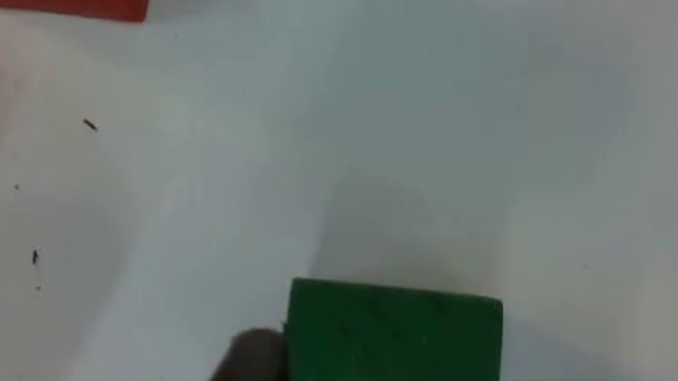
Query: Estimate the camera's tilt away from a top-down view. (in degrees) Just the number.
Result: 9
